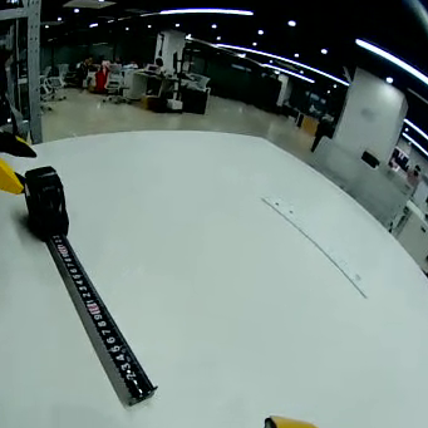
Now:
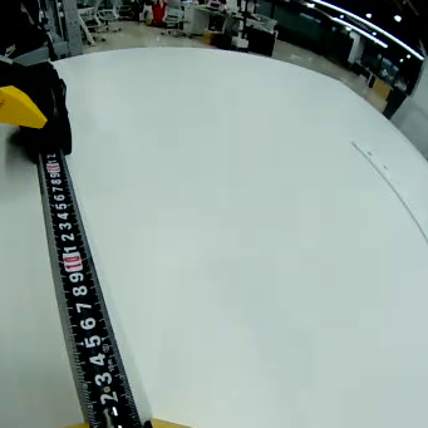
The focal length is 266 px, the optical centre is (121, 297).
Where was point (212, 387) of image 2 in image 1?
[180, 361]
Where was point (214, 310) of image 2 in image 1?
[173, 323]
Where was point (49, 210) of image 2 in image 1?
[67, 273]
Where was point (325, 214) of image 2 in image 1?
[238, 259]
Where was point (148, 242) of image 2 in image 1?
[130, 290]
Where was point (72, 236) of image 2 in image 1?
[88, 293]
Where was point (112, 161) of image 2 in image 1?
[98, 241]
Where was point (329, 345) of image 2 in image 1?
[247, 334]
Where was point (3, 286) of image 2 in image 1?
[43, 321]
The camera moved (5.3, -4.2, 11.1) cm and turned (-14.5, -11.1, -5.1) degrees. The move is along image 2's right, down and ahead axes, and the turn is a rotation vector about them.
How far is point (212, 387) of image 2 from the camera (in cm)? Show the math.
Match in image 1: (180, 361)
Lens distortion: too large to triangulate
Depth ≈ 13.4 cm
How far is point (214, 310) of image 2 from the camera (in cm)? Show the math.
Match in image 1: (173, 323)
Lens distortion: small
Corrected for the turn = (173, 323) rotated by (14.5, 11.1, 5.1) degrees = (230, 262)
Shift in y = 262 - 310 = -48 px
Pixels from centre = 262 - 297 = -35 px
Depth = (focal length × move down - pixels from centre × move ahead) / shift = (266 × (-4.2) - (-35) × 11.1) / (-48) = (-1117.2 - (-388.5)) / (-48) = -728.7 / (-48) = 15.2 cm
